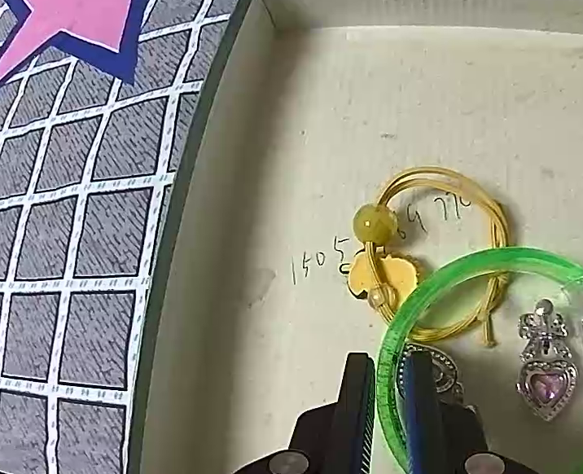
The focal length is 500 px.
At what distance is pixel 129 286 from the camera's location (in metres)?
0.186

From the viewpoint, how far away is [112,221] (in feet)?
0.655

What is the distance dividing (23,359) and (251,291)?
0.111 meters

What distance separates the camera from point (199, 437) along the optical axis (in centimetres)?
14.9

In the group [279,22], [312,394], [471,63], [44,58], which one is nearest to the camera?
[312,394]

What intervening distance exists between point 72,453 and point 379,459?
11.7 centimetres

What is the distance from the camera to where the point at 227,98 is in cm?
17.5

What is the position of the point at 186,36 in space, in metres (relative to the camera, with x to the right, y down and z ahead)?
(-0.055, -0.097, 0.230)

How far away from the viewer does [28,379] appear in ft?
0.606

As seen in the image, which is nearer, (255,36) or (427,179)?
(427,179)

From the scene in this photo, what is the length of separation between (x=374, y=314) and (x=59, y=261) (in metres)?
0.136

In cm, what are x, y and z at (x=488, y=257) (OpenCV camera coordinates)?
(5.7, 0.6, 13.8)

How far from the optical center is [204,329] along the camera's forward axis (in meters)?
0.159

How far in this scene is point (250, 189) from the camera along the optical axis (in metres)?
0.180

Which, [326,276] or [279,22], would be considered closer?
[326,276]

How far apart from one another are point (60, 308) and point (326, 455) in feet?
0.492

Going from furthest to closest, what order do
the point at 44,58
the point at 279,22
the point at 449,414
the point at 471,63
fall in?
the point at 44,58
the point at 279,22
the point at 471,63
the point at 449,414

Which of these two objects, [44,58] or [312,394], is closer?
[312,394]

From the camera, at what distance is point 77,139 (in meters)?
0.225

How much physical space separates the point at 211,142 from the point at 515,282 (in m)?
0.109

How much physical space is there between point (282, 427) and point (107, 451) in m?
0.070

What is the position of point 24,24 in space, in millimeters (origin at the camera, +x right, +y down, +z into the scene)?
(-194, -144, 294)

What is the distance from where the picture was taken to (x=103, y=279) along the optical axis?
7.51 inches
